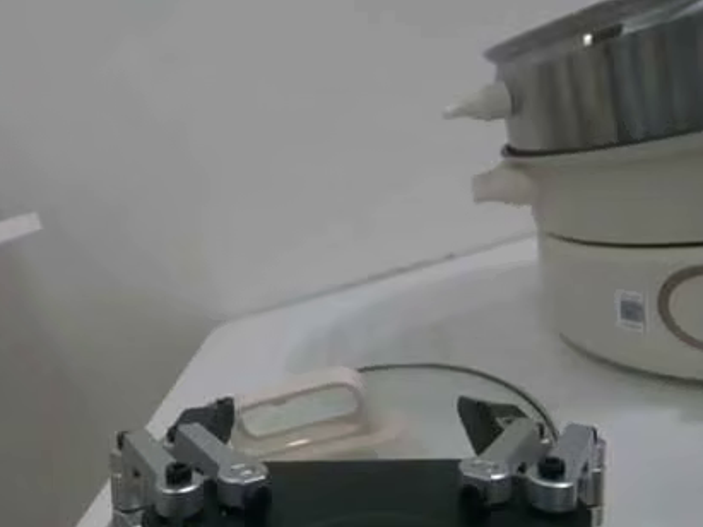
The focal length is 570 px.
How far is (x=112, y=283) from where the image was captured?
2.634ft

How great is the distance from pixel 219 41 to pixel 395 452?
565 mm

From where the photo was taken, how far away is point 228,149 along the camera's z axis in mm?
744

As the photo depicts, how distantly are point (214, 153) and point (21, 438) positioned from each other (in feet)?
1.915

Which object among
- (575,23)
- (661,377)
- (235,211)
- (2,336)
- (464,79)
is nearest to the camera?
(575,23)

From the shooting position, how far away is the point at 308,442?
0.354m

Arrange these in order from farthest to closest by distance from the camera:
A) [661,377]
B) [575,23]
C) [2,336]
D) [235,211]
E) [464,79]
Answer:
[2,336] > [235,211] > [464,79] > [661,377] > [575,23]

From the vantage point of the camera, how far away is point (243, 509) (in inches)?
5.93

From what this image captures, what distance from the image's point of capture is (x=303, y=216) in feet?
2.500

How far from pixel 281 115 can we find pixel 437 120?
19.8 cm

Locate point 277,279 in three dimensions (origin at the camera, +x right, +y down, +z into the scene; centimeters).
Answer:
(-10.4, 2.3, 78.7)

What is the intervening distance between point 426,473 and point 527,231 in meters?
0.626

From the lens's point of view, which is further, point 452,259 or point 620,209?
point 452,259

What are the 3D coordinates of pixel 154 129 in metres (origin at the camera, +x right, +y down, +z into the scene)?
(-0.264, -0.179, 0.742)

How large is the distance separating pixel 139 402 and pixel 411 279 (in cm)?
47.0

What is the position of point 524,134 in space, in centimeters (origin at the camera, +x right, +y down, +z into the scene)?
(11.2, -8.4, 37.8)

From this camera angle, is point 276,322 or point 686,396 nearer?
point 686,396

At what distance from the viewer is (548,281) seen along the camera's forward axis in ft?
1.368

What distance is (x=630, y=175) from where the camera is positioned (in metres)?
0.314

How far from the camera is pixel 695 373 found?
0.323 meters

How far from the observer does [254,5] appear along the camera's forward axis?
697 mm

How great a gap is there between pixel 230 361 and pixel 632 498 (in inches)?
17.55

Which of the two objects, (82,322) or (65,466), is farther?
(65,466)
